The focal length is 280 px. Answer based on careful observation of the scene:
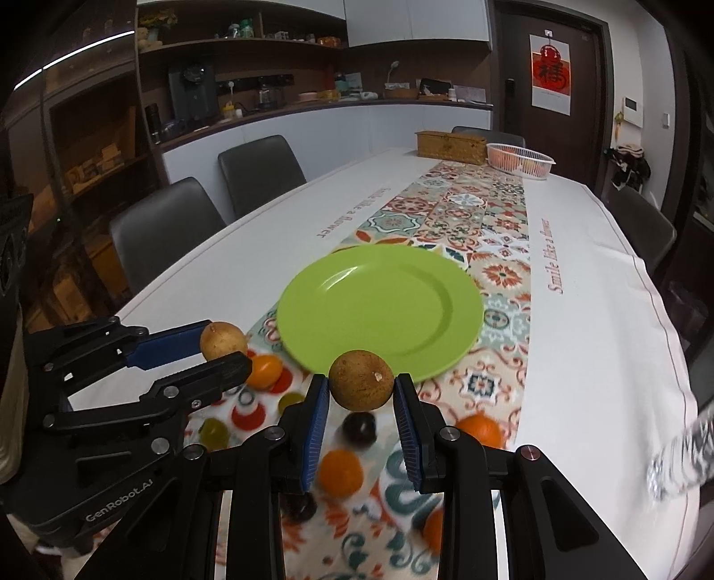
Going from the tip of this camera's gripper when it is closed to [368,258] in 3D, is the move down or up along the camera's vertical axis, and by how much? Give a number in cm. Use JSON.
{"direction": "up", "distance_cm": 10.0}

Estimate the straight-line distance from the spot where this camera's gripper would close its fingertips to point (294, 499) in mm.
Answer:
100

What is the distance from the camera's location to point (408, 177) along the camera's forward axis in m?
0.683

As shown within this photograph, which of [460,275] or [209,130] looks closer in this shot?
[460,275]

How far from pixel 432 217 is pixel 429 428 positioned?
18.06 inches

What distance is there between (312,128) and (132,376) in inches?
57.51

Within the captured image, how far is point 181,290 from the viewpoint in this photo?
0.375 metres

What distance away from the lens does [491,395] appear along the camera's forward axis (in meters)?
0.212

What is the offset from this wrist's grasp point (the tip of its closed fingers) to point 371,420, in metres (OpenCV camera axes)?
(0.006, 0.045, 0.059)

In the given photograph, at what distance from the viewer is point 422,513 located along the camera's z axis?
147 mm

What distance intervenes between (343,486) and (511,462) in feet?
0.401

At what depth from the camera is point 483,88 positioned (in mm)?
1363

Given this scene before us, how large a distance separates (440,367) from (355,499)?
123 millimetres

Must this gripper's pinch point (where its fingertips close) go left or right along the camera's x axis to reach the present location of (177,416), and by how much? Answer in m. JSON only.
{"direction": "left", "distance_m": 0.068}

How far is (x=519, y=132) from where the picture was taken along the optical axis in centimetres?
158.6

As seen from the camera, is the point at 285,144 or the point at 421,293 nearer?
the point at 421,293

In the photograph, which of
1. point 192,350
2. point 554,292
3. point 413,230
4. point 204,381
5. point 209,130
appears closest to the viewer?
point 204,381

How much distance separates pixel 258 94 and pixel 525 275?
178.3cm

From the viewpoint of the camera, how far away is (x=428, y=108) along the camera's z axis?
146.9 cm

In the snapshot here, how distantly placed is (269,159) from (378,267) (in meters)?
0.967

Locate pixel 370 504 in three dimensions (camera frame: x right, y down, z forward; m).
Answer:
(0.007, 0.138, 0.156)

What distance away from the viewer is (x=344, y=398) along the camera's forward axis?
0.112 metres

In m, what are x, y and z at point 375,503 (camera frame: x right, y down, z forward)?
(0.010, 0.136, 0.157)

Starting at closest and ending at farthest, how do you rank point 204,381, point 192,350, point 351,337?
point 204,381
point 192,350
point 351,337

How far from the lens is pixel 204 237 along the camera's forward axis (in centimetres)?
77.8

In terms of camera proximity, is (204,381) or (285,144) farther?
(285,144)

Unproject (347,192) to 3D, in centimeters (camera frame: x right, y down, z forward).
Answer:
(-3.2, -27.6, 62.0)
